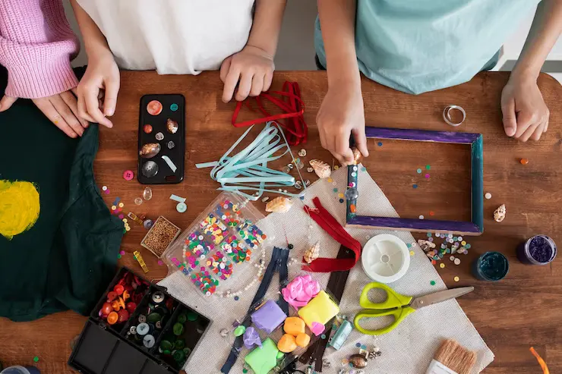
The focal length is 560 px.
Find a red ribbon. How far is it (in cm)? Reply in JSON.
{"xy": [288, 114], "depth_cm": 90.1}
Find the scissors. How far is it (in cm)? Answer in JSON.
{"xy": [399, 306], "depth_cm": 86.2}
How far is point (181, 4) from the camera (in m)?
0.822
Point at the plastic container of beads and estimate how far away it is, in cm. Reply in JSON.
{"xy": [222, 248], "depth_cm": 89.3}
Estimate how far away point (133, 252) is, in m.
0.895
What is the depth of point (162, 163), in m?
0.909
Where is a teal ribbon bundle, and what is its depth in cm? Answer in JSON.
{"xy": [254, 165], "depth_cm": 91.0}
